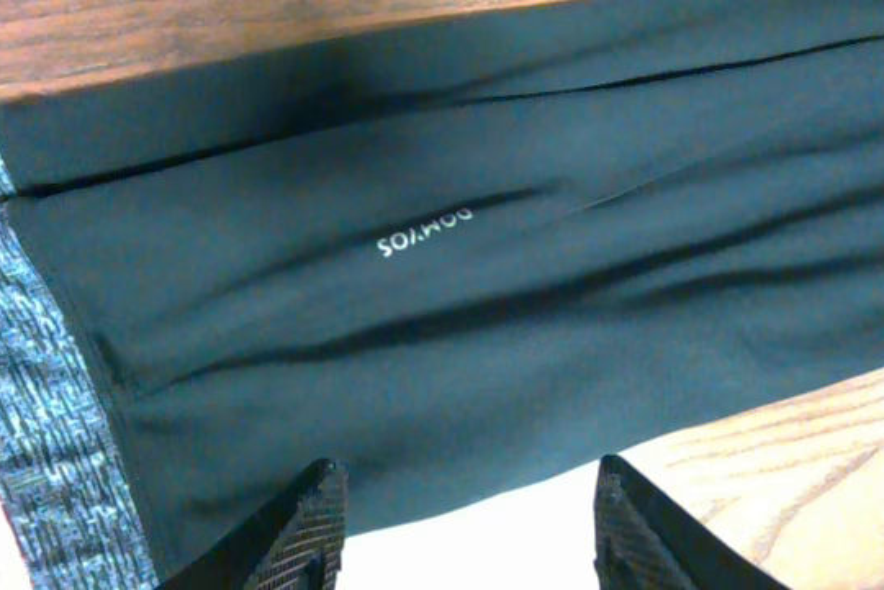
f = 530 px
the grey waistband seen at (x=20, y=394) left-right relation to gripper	Left
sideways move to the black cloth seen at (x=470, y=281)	Right 0.006 meters
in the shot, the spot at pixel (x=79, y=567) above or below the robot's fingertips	Below
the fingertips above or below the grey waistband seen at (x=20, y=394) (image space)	Below
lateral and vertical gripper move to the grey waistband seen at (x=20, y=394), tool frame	Left 0.150 meters and down 0.038 meters
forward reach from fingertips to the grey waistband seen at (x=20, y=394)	0.078 meters
